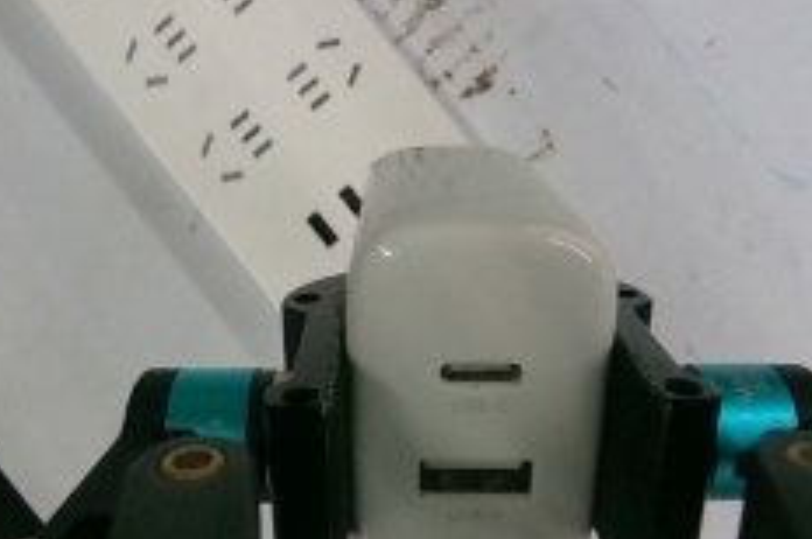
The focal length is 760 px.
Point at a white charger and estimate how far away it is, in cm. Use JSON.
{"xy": [481, 288], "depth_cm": 8.5}
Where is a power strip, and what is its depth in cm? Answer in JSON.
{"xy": [260, 82], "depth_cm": 25.8}
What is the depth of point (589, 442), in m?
0.092
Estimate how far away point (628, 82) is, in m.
0.278
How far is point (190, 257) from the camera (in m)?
0.291
